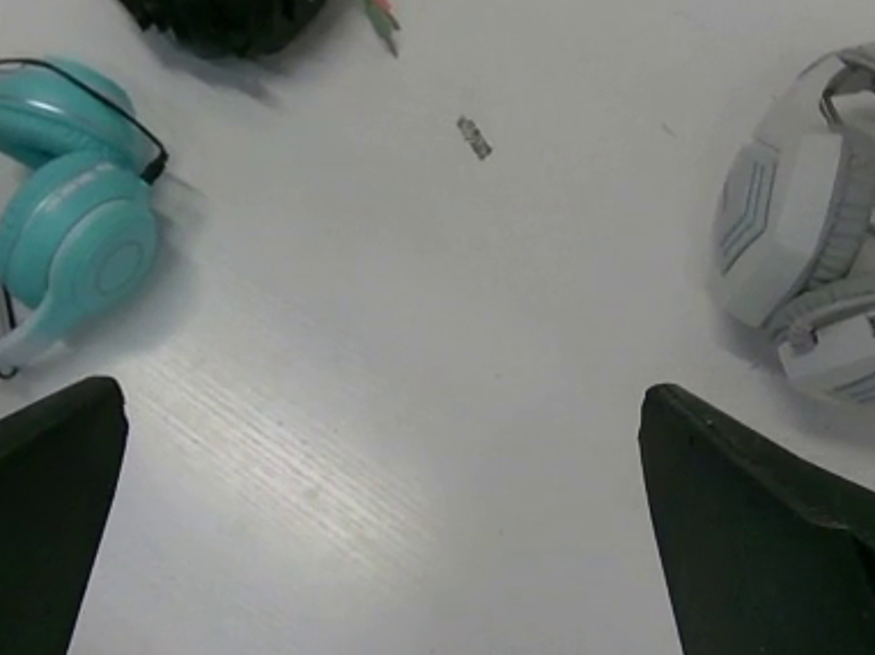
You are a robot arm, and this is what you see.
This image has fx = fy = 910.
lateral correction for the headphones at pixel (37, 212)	left
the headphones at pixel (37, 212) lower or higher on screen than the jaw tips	higher
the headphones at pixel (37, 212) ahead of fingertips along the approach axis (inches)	9
